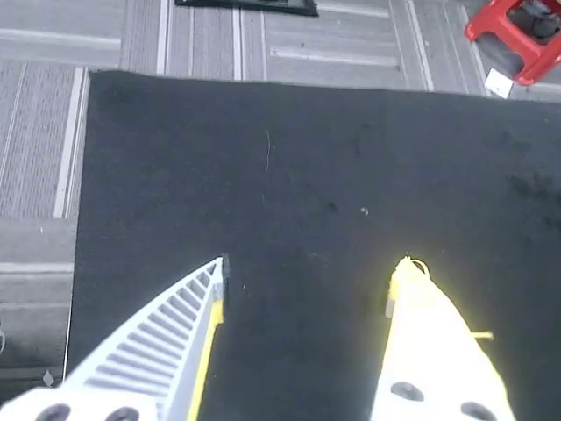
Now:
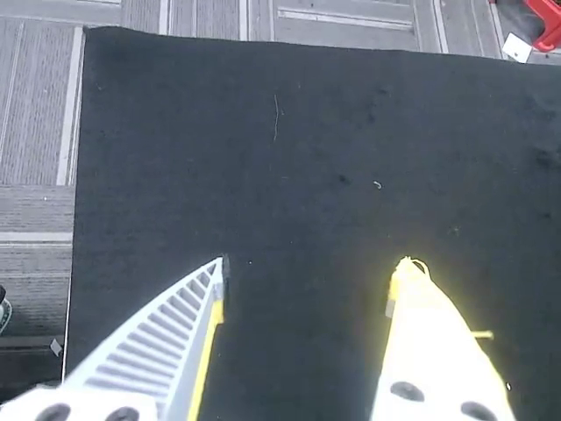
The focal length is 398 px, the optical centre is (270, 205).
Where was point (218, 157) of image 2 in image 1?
[214, 188]
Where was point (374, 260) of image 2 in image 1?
[366, 284]
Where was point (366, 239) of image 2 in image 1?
[357, 264]
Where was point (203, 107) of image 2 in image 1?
[200, 141]
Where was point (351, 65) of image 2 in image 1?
[338, 102]
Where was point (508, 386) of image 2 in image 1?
hidden
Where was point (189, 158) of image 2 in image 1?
[187, 189]
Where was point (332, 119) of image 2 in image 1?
[322, 152]
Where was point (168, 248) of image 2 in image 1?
[166, 275]
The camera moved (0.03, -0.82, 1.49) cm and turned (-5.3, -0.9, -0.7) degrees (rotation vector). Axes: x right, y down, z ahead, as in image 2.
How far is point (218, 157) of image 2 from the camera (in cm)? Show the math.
In image 1: (214, 188)
Lens distortion: small
Without the rotation = (214, 188) rotated by (5.3, 0.9, 0.7) degrees = (220, 150)
Shift in y = 150 - 157 = -7 px, too small to triangulate
Depth ≈ 33.1 cm
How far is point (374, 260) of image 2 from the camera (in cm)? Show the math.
In image 1: (366, 284)
Lens distortion: small
Without the rotation = (366, 284) rotated by (5.3, 0.9, 0.7) degrees = (371, 248)
Shift in y = 248 - 260 = -12 px
Pixels from centre = 248 - 205 = 43 px
Depth = (focal length * move down - pixels from centre * move ahead) / shift = (398 * (-0.82) - 43 * 1.49) / (-12) = (-326.36 - 64.07) / (-12) = -390.43 / (-12) = 32.5 cm
